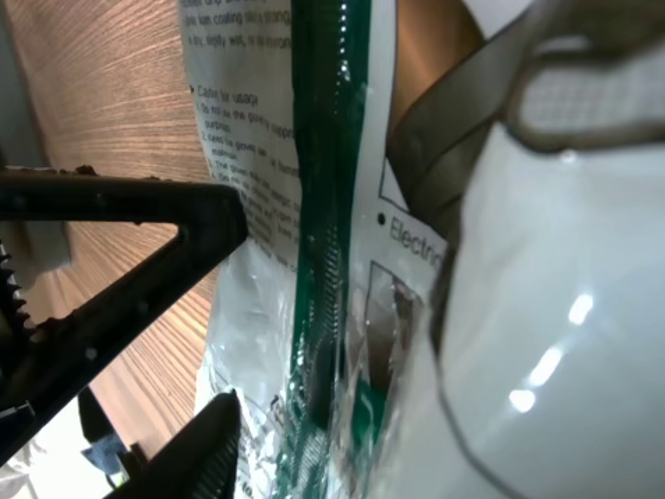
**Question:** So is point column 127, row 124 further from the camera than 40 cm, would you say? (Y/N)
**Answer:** N

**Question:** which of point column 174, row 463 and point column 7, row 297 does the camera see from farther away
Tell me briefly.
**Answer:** Point column 7, row 297, it's more distant.

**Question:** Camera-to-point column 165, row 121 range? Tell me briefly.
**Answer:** Somewhere near 15.0 cm.

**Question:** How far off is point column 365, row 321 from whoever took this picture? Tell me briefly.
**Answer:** It's about 8.9 cm away.

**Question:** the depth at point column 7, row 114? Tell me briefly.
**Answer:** 32.7 cm, roughly.

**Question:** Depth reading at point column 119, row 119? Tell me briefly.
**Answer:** Maybe 18.4 cm.

